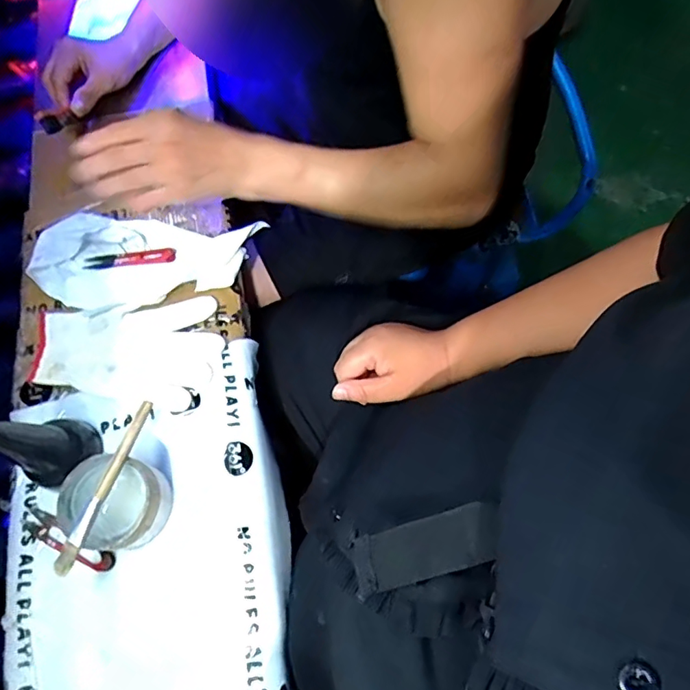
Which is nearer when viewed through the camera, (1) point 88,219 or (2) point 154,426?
(2) point 154,426

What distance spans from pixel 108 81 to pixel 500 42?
50.5 centimetres

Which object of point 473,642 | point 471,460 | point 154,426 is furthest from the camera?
point 154,426

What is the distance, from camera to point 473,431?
341 mm

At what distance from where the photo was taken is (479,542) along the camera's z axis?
0.897 ft

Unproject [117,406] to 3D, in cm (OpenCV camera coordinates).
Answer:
(-23.8, 6.4, 55.1)

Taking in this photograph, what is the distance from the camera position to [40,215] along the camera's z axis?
0.658m

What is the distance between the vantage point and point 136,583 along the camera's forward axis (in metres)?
0.491

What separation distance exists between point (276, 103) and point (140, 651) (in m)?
0.706

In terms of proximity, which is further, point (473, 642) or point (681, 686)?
point (473, 642)

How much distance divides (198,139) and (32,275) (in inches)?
10.76

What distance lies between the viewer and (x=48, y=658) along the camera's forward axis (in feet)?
1.542

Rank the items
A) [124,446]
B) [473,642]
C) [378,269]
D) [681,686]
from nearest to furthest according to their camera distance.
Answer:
[681,686] → [473,642] → [124,446] → [378,269]

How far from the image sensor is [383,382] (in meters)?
0.483

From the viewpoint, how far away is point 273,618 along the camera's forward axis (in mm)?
477

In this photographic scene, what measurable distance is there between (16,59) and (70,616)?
963mm

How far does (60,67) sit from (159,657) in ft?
2.231

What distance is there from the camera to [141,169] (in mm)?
491

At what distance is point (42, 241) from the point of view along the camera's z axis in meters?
0.616

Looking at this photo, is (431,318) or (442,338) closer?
(442,338)

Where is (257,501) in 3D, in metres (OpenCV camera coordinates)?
(-0.085, 0.152, 0.512)

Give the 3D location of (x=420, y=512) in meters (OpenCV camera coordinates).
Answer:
(0.045, 0.099, 0.312)

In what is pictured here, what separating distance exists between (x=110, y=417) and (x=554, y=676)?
484 millimetres
